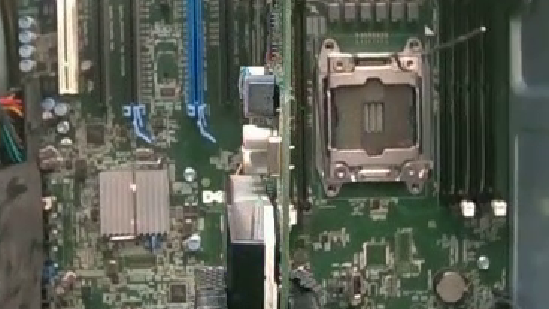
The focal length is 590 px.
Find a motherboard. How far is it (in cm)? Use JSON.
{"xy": [154, 52], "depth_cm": 38.5}
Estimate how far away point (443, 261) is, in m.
0.392
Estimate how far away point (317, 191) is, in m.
0.388
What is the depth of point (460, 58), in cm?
38.7
